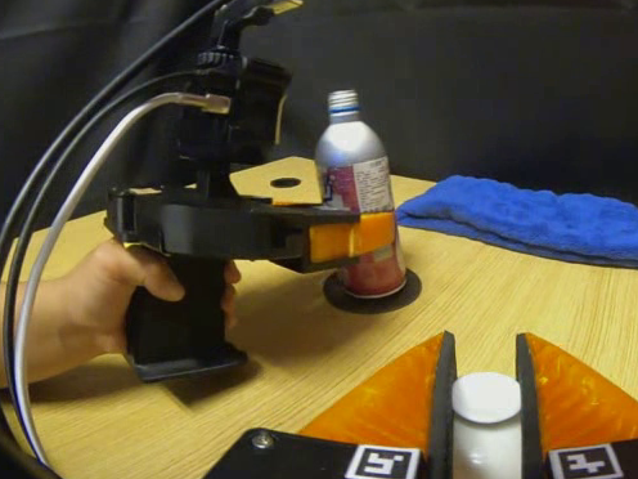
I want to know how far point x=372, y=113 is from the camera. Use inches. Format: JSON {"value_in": 28.4}
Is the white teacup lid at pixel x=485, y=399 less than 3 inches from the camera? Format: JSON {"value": false}
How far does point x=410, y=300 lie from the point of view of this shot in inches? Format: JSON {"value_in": 15.2}
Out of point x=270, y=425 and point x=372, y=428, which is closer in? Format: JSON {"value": "point x=372, y=428"}
